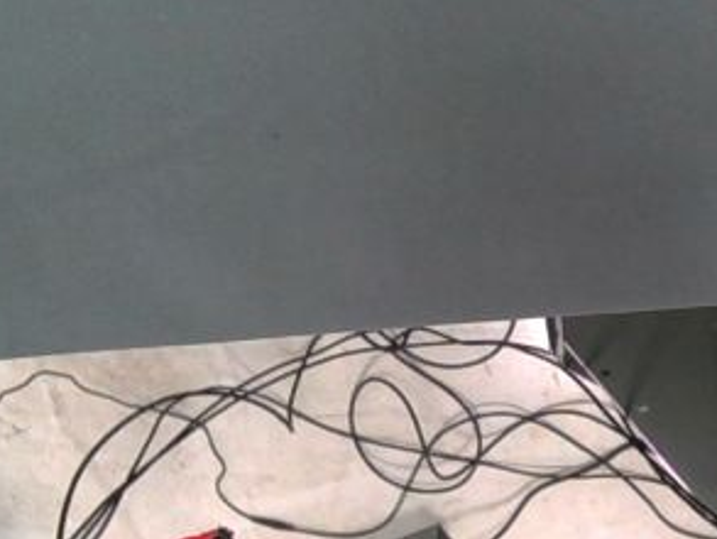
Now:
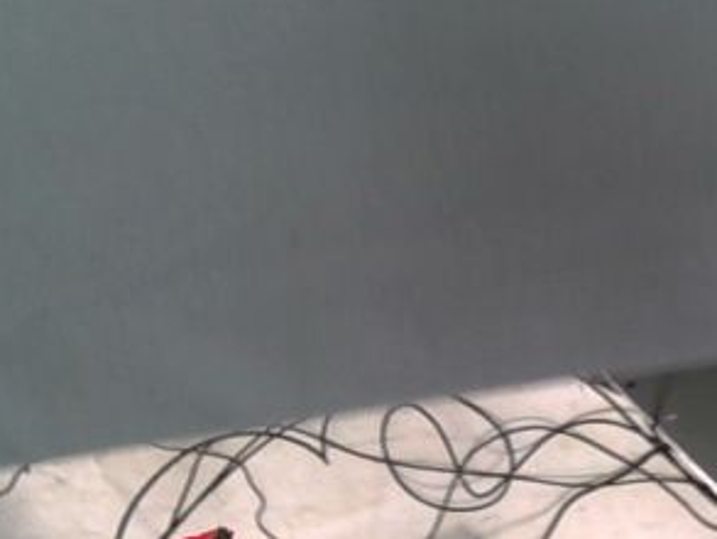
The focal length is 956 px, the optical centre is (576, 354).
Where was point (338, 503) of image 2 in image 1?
[300, 475]
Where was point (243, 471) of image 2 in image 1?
[204, 433]
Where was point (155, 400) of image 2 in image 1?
[117, 300]
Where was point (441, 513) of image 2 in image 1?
[404, 493]
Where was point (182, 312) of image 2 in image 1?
[152, 207]
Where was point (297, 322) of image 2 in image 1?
[273, 228]
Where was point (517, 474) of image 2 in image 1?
[484, 459]
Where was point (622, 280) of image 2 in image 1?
[614, 212]
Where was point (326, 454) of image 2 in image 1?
[292, 423]
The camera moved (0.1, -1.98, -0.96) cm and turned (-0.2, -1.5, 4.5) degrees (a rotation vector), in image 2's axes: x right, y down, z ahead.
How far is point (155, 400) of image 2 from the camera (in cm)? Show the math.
Same point in image 1: (117, 300)
Lens distortion: small
Corrected for the turn = (117, 300) rotated by (0.2, 1.5, -4.5) degrees = (144, 332)
Shift in y = 332 - 400 = -68 px
Pixels from centre = 332 - 354 = -22 px
Depth = (focal length · move down - pixels from centre · move ahead) / shift = (956 · (-1.98) - (-22) · (-0.96)) / (-68) = (-1892.88 - 21.12) / (-68) = -1914 / (-68) = 28.1 cm
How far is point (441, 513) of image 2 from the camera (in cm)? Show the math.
Same point in image 1: (404, 493)
Lens distortion: small
Corrected for the turn = (404, 493) rotated by (0.2, 1.5, -4.5) degrees = (441, 501)
Shift in y = 501 - 513 = -12 px
Pixels from centre = 501 - 354 = 147 px
Depth = (focal length · move down - pixels from centre · move ahead) / shift = (956 · (-1.98) - 147 · (-0.96)) / (-12) = (-1892.88 - (-141.12)) / (-12) = -1751.76 / (-12) = 146.0 cm
